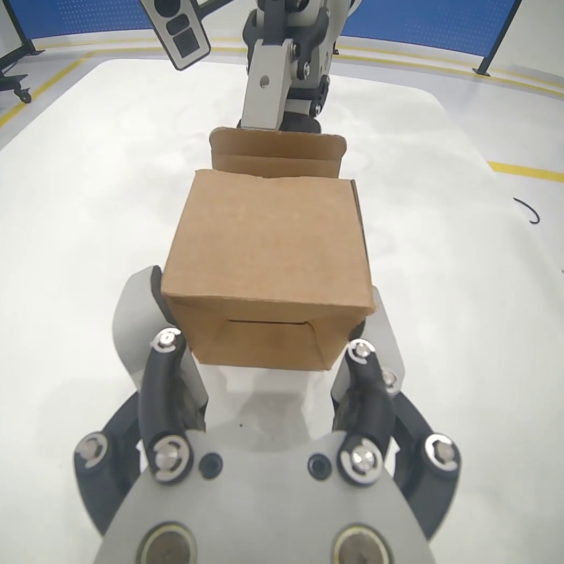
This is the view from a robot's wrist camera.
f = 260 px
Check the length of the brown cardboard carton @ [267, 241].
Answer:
About 12.3 cm.
